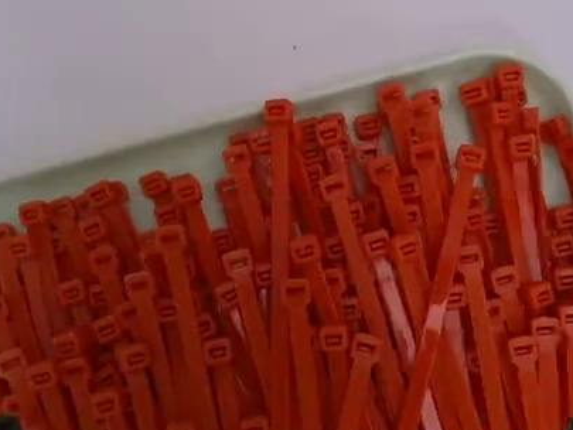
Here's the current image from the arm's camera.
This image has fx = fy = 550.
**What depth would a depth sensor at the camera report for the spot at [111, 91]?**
21.1 centimetres

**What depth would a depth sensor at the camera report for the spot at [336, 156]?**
19.5 centimetres

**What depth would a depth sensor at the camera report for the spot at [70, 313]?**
19.1 centimetres

